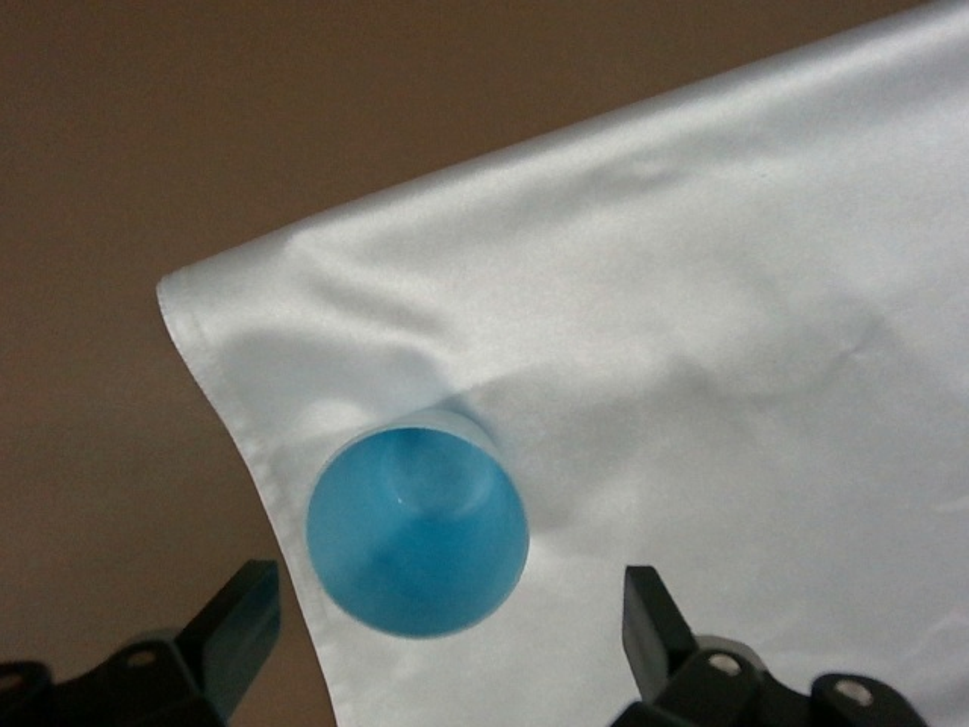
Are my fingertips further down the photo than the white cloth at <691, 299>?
Yes.

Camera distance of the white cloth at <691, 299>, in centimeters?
About 27.0 cm.

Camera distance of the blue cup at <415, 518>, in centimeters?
About 28.1 cm.

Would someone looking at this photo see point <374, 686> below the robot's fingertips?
Yes.

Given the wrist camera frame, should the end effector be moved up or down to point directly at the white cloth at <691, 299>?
Up.

